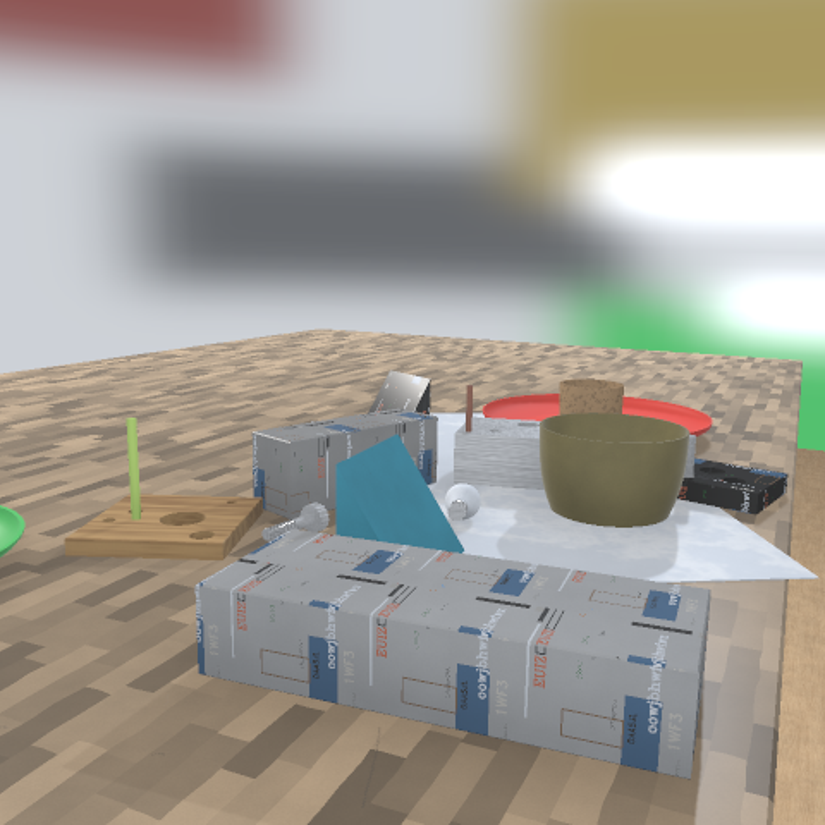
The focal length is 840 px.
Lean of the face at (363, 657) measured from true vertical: 0°
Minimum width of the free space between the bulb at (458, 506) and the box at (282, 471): 64 millimeters
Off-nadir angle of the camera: 79°
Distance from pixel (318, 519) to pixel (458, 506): 91 millimeters
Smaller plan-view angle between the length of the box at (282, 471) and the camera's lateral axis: 44°
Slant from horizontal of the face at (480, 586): 0°
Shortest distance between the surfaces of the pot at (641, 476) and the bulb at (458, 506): 50 millimeters
